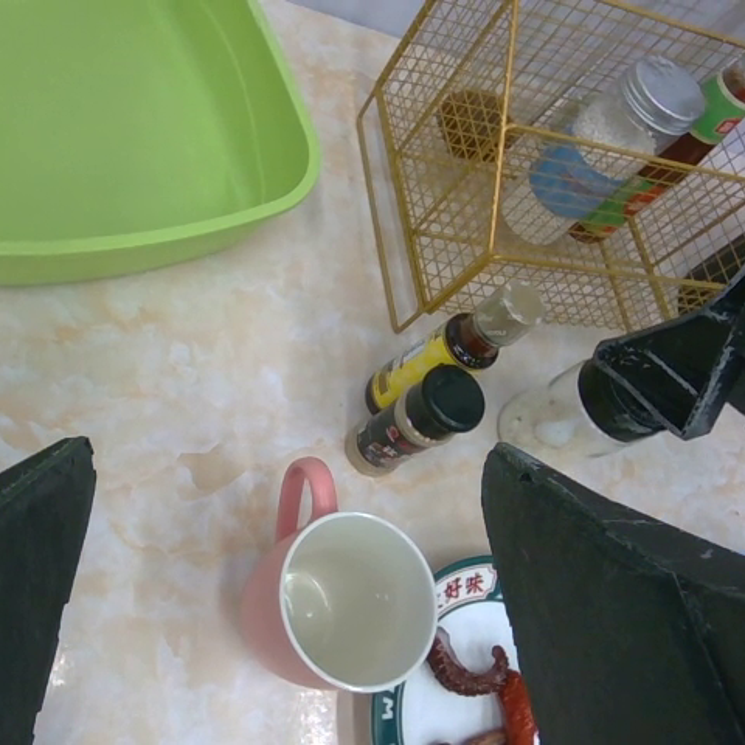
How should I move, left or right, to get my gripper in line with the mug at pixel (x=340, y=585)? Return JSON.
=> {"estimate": "right"}
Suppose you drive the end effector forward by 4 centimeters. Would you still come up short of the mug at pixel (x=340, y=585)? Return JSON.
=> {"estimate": true}
